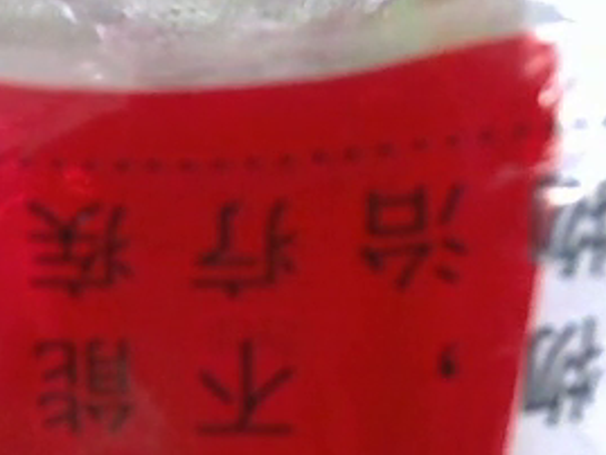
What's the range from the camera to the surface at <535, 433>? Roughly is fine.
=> 5 centimeters.
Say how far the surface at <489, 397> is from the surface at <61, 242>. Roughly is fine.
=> 3 centimeters.
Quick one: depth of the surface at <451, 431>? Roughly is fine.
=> 5 centimeters.
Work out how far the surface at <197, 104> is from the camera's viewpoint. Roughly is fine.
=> 5 centimeters.
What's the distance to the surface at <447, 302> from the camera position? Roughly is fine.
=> 5 centimeters.
